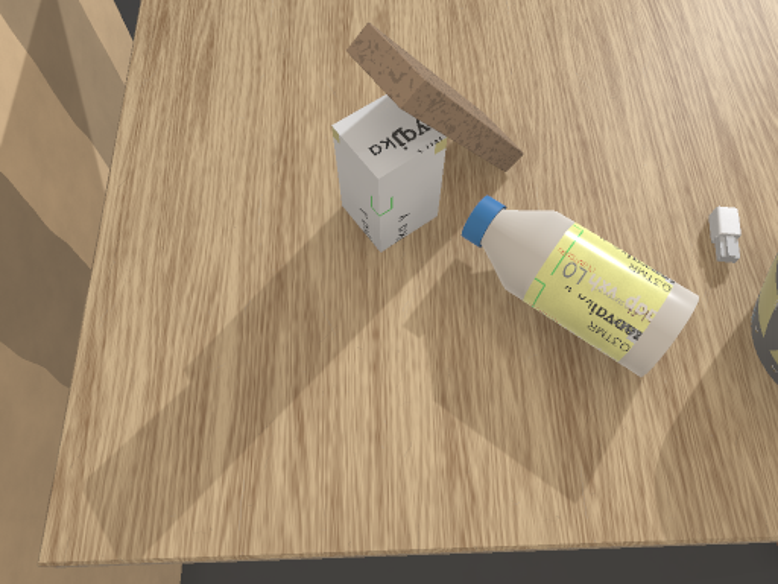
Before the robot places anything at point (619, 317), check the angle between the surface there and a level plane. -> 41 deg
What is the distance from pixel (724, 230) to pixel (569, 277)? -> 0.132 meters
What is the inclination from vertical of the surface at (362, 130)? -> 90 deg
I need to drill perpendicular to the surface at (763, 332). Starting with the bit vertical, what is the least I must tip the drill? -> 73 deg
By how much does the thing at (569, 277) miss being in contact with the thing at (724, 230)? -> 0.055 meters
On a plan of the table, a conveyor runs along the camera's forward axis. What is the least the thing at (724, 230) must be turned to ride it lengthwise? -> 8 deg
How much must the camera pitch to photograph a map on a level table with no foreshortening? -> 25 deg
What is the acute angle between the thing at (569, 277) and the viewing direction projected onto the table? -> 52 deg
